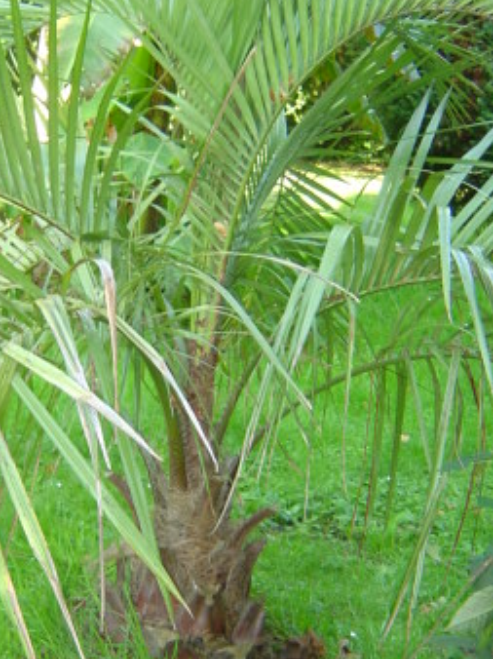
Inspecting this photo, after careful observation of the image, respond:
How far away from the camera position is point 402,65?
322 cm

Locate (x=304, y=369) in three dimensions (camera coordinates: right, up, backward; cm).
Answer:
(19, -13, -462)

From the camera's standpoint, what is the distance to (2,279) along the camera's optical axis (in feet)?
9.18

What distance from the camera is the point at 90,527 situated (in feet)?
14.9

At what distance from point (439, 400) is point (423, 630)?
3.96 feet

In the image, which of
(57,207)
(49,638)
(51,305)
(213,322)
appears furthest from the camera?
(49,638)

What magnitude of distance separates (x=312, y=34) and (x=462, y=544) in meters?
2.30

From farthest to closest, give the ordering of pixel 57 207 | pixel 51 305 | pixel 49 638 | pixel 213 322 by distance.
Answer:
pixel 49 638 > pixel 213 322 > pixel 57 207 > pixel 51 305

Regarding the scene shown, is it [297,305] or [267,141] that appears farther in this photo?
[267,141]

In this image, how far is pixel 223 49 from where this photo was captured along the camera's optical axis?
9.80 feet

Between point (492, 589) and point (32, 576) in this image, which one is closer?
point (492, 589)

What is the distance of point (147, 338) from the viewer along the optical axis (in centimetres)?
285

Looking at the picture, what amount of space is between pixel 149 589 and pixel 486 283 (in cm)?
142

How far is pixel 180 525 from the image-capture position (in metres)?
3.35

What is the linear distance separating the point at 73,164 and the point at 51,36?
34 cm

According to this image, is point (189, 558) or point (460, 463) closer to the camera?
point (460, 463)

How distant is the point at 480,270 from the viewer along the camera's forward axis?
240 centimetres

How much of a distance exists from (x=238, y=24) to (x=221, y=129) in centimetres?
22

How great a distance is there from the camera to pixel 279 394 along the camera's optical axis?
2.47 m

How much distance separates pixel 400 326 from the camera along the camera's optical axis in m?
2.73

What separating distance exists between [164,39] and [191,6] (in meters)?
0.22

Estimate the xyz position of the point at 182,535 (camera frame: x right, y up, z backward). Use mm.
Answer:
(-154, -490, -3355)

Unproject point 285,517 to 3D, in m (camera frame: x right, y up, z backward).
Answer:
(0.13, -0.65, -4.88)
